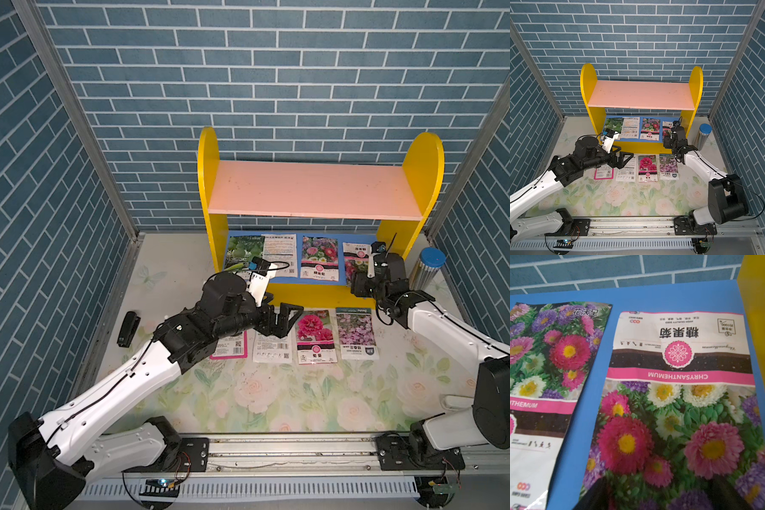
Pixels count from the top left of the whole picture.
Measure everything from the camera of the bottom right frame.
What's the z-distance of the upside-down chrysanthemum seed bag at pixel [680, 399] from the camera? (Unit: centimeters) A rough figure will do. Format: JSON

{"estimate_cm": 12}

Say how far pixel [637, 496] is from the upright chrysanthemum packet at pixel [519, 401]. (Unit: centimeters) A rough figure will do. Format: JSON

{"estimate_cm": 12}

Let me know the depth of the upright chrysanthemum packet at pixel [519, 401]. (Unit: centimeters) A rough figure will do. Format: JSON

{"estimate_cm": 15}

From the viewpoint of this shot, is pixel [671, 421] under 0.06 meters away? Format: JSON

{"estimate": false}

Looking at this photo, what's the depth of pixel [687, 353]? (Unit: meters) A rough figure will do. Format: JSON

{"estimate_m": 0.14}

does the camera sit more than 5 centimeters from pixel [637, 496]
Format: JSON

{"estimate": true}

